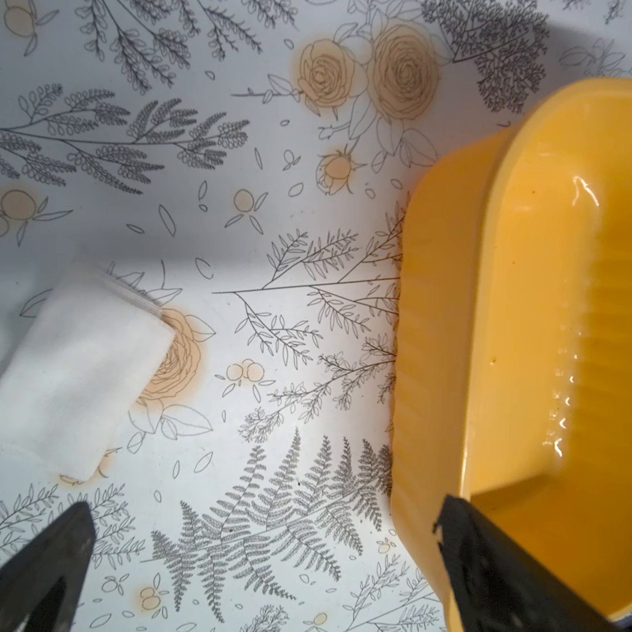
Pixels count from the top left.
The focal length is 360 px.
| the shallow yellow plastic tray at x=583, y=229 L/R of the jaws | right |
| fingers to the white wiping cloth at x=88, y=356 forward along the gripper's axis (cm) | 6.4 |
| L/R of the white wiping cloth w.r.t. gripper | left |
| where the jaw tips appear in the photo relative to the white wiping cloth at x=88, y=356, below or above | below |
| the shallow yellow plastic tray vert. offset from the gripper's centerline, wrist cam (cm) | up 3.3 |
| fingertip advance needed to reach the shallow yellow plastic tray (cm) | 15.3 |
